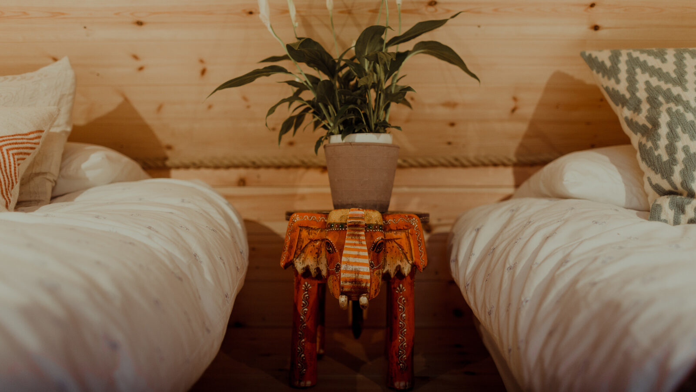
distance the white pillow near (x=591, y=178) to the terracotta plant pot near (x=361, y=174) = 56 centimetres
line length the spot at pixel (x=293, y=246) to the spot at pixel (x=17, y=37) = 112 centimetres
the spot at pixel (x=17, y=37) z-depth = 147 centimetres
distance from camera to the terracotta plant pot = 116 centimetres
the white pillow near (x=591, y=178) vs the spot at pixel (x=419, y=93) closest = the white pillow near (x=591, y=178)
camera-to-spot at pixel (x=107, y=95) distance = 155 centimetres
